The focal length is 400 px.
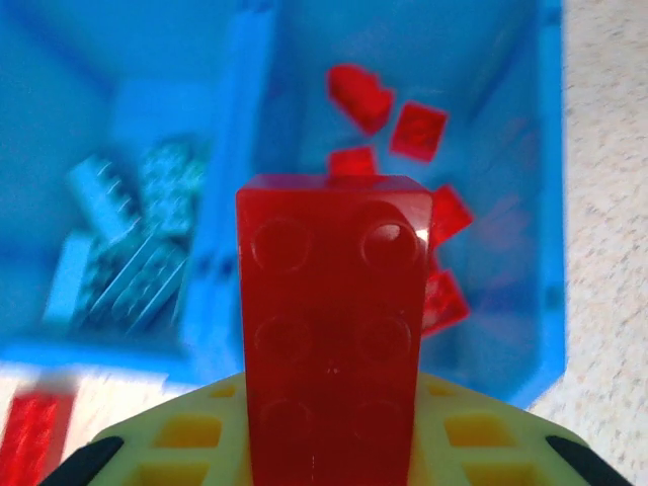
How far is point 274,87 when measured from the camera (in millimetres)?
206

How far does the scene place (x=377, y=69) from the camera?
0.273 meters

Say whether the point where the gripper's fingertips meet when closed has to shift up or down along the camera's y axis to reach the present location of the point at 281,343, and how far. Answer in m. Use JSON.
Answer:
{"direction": "up", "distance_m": 0.019}

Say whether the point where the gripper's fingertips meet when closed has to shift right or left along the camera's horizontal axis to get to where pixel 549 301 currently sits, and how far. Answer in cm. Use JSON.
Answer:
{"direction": "right", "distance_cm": 9.6}

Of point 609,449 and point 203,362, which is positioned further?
point 609,449

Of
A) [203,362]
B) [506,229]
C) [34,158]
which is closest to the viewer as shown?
[203,362]

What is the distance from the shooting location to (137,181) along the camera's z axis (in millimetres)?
295

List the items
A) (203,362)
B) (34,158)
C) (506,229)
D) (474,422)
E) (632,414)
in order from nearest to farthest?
(474,422) → (203,362) → (506,229) → (34,158) → (632,414)

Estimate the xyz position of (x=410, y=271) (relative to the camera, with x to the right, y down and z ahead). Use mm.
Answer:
(13, 4, 62)

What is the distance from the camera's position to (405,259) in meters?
0.061

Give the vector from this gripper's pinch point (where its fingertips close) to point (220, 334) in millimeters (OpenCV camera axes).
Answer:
(-47, 3, 77)

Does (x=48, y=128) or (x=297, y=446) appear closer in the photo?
(x=297, y=446)

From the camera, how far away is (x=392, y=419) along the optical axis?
2.64 inches

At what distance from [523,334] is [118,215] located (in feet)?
0.832

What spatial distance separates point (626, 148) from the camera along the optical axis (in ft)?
0.952

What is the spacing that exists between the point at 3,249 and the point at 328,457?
23.9 cm

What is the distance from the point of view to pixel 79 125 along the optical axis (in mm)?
275

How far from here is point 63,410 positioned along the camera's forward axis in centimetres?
26.9

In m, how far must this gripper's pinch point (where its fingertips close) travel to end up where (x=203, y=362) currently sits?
0.114

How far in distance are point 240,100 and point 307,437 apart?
0.164 m

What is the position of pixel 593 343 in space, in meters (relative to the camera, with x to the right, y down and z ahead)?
(0.183, 0.066, 0.268)

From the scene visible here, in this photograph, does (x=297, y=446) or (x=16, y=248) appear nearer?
(x=297, y=446)

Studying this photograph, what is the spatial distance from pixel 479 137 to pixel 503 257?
0.099m

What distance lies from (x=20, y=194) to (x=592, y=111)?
0.393m

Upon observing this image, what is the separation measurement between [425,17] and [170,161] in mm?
192

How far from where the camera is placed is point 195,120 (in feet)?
1.005

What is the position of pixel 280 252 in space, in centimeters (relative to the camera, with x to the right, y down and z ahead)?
(-0.7, 0.1, 6.1)
